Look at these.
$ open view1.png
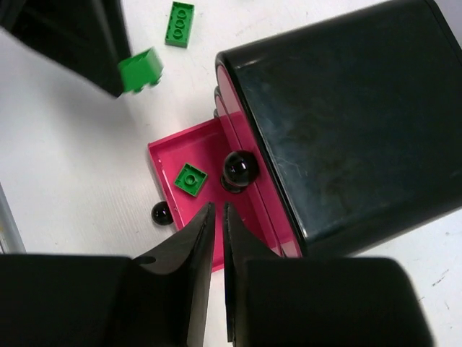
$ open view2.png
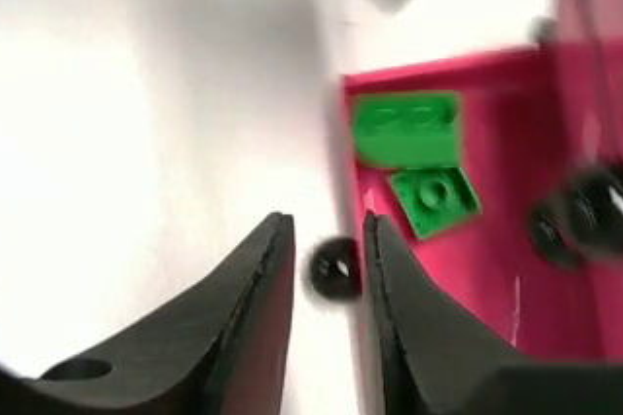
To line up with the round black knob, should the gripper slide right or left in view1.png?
Left.
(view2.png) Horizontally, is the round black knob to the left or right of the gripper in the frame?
Right.
